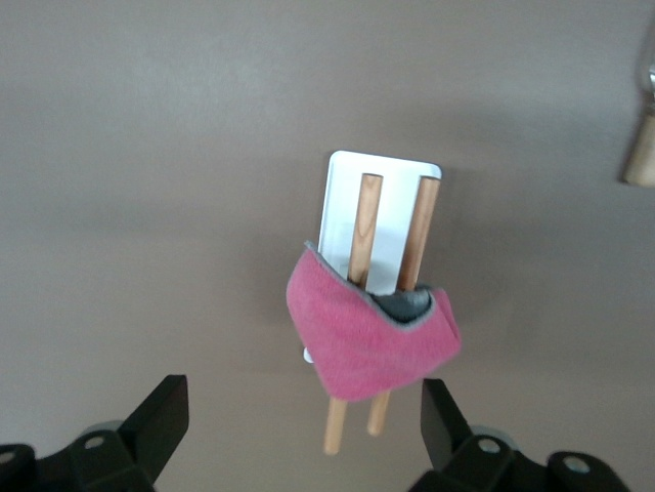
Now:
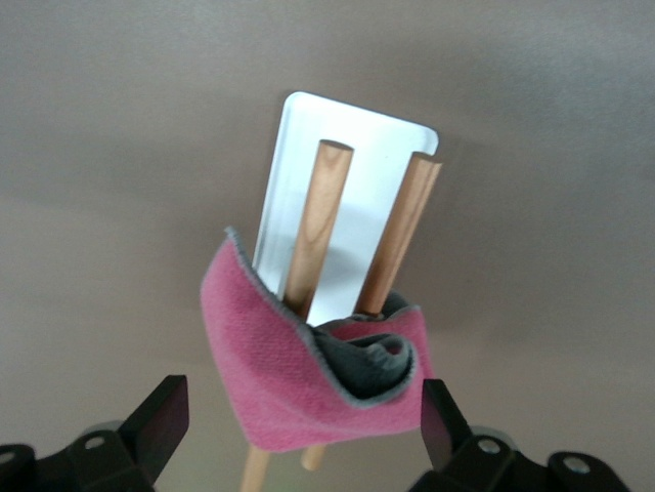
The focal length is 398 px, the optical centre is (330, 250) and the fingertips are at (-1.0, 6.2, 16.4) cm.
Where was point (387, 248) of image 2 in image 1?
[412, 240]
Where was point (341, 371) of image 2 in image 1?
[389, 310]
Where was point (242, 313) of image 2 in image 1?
[322, 291]
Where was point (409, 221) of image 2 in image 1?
[425, 221]
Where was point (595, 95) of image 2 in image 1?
[549, 128]
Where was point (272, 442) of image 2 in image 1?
[347, 391]
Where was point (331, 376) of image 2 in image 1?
[384, 314]
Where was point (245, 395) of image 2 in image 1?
[326, 352]
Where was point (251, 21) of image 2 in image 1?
[303, 110]
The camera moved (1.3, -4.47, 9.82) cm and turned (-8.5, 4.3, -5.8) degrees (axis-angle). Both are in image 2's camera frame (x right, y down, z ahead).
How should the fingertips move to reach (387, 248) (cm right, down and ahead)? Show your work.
Same point in image 1: (412, 240)
Lens distortion: small
With the camera's turn undone = (412, 240) rotated by (8.5, -4.3, 5.8) degrees = (386, 188)
Parallax in y = 188 - 248 = -60 px
Pixels from centre = 188 - 250 = -62 px
Depth = (focal length · move down - pixels from centre · move ahead) / parallax = (398 · (-4.47) - (-62) · 9.82) / (-60) = (-1779.06 - (-608.84)) / (-60) = -1170.22 / (-60) = 19.5 cm
Right of the camera = (x - centre x) · depth / focal length = (387 - 330) · 19.5 / 398 = 2.8 cm
Down from the camera = (y - centre y) · depth / focal length = (248 - 250) · 19.5 / 398 = -0.1 cm
Offset = (right, down, depth) - fingertips = (2.8, -0.1, 19.5) - (-1.0, 6.2, 16.4) = (3.8, -6.3, 3.1) cm
Between the fingers? no
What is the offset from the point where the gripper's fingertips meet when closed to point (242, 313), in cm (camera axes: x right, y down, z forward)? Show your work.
Same point in image 1: (322, 291)
Lens distortion: small
With the camera's turn undone = (322, 291) rotated by (8.5, -4.3, 5.8) degrees = (291, 229)
Parallax in y = 229 - 313 = -84 px
Pixels from centre = 229 - 250 = -21 px
Depth = (focal length · move down - pixels from centre · move ahead) / parallax = (398 · (-4.47) - (-21) · 9.82) / (-84) = (-1779.06 - (-206.22)) / (-84) = -1572.84 / (-84) = 18.7 cm
Right of the camera = (x - centre x) · depth / focal length = (242 - 330) · 18.7 / 398 = -4.1 cm
Down from the camera = (y - centre y) · depth / focal length = (313 - 250) · 18.7 / 398 = 3.0 cm
Offset = (right, down, depth) - fingertips = (-4.1, 3.0, 18.7) - (-1.0, 6.2, 16.4) = (-3.1, -3.2, 2.3) cm
Between the fingers? no
